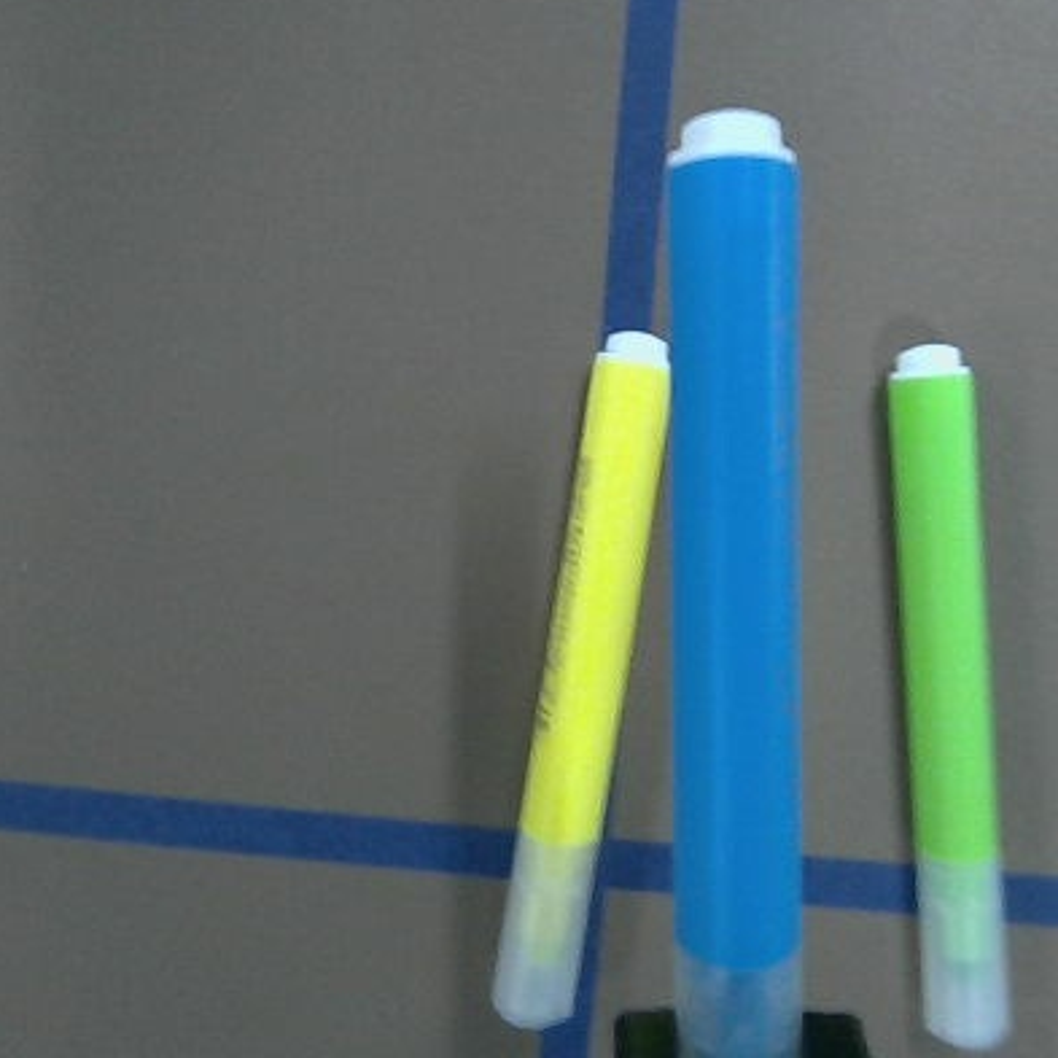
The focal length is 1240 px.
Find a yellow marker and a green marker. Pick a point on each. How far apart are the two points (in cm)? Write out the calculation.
Yellow marker: pixel (582, 668), depth: about 24.0 cm
Green marker: pixel (946, 658), depth: about 25.4 cm
Difference in the image plane: about 7.4 cm
Depth difference = 25.4 - 24.0 = 1.4 cm
Straight-line distance = sqrt(difference in the image plane^2 + depth difference^2) = sqrt(7.4^2 + 1.4^2) = 7.5 cm
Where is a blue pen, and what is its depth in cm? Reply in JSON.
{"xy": [736, 547], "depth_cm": 13.4}
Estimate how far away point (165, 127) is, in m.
0.271
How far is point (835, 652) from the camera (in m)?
0.265
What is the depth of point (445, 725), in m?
0.268
